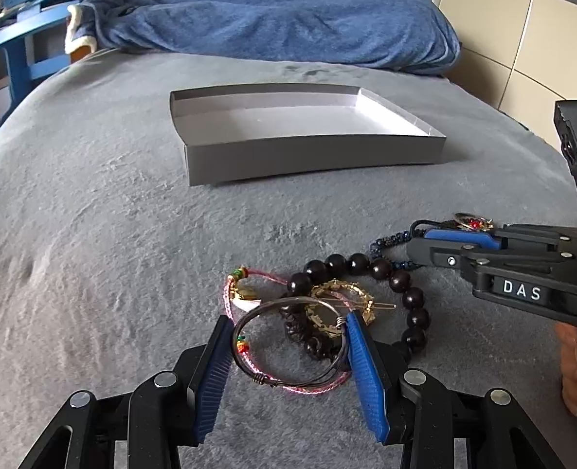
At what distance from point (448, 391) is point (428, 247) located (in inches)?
5.11

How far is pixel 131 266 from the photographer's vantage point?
0.17 m

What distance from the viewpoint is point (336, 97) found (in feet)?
1.39

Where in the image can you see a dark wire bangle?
(292, 345)

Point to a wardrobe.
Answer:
[559,24]

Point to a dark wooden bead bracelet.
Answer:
[408, 301]

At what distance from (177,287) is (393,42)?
101.6 cm

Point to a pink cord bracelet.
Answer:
(243, 297)

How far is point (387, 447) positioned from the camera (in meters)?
0.10

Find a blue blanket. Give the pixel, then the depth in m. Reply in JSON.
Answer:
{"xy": [282, 19], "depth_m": 0.779}

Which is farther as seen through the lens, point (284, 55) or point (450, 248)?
point (284, 55)

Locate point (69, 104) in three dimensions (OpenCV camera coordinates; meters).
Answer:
(-0.382, -0.233, 0.384)

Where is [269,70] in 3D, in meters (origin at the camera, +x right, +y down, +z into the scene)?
(-0.042, -0.351, 0.575)

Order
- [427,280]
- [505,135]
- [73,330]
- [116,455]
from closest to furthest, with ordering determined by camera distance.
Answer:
1. [116,455]
2. [73,330]
3. [427,280]
4. [505,135]

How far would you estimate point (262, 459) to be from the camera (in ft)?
0.32

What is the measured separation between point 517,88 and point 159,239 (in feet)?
5.50

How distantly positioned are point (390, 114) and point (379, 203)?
8.51 inches

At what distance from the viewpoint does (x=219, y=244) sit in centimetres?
19.1

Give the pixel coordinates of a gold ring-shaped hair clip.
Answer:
(365, 306)

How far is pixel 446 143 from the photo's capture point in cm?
39.4

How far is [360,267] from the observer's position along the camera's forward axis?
0.592 ft

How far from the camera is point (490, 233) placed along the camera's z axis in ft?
0.59

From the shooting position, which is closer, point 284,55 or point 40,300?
point 40,300
